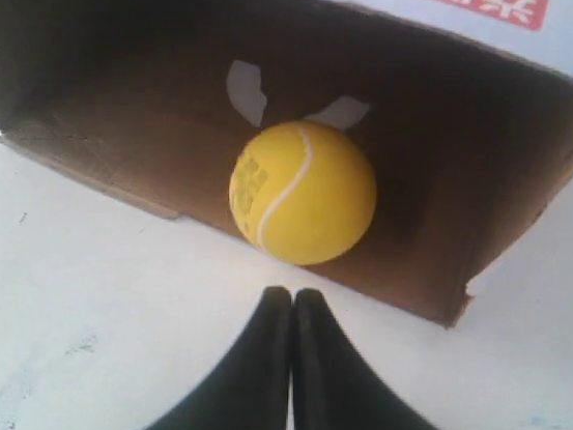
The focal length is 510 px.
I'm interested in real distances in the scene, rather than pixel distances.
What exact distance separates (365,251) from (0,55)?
0.184m

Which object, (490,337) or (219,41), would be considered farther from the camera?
(219,41)

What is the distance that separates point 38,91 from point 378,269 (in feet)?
0.618

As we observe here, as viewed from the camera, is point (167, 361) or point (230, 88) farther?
point (230, 88)

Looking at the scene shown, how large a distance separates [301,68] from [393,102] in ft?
0.172

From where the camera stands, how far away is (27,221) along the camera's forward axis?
0.222 metres

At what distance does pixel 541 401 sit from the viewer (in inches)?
7.24

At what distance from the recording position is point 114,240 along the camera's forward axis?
217mm

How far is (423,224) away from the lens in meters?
0.216

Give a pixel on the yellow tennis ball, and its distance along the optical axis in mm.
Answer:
(304,192), 163 mm

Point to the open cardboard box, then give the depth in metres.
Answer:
(481, 190), 0.225 metres

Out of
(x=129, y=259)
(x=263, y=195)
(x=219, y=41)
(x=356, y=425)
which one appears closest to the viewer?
(x=356, y=425)

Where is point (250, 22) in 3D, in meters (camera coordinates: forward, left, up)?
(0.290, 0.021, 0.111)

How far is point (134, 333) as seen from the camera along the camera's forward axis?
0.642 feet

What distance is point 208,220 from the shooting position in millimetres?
219

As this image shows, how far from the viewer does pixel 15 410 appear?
7.15 inches

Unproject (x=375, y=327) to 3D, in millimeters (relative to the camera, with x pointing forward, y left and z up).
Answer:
(197, -34, -43)

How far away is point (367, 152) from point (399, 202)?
0.030 metres

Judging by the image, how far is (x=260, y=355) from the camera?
87mm
